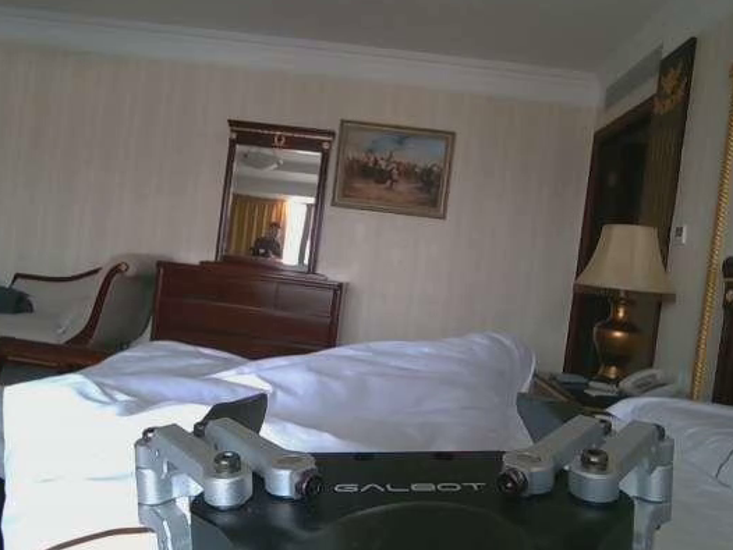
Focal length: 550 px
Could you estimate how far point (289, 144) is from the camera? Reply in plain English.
I'd estimate 366 centimetres.
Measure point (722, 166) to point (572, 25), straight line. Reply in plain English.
Around 132 centimetres, point to point.
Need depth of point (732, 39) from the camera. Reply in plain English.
It's 223 centimetres away.
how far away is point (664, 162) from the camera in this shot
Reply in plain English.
I'd estimate 262 centimetres.
